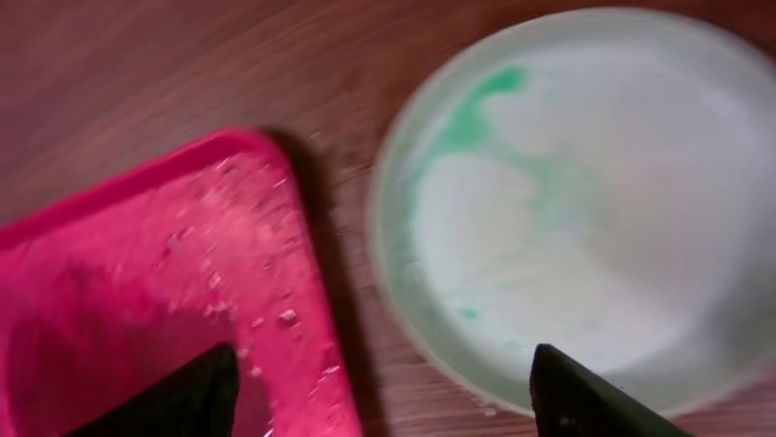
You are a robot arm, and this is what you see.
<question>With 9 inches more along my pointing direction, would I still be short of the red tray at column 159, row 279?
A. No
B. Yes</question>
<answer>A. No</answer>
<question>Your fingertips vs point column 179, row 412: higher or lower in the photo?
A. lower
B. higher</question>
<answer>B. higher</answer>
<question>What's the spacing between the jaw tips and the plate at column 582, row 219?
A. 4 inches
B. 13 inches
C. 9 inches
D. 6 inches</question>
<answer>D. 6 inches</answer>
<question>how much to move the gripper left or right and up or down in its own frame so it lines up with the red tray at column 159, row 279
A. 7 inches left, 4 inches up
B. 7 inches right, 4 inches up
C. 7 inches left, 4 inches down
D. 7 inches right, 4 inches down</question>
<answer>C. 7 inches left, 4 inches down</answer>
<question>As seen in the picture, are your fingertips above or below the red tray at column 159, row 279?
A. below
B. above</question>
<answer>A. below</answer>
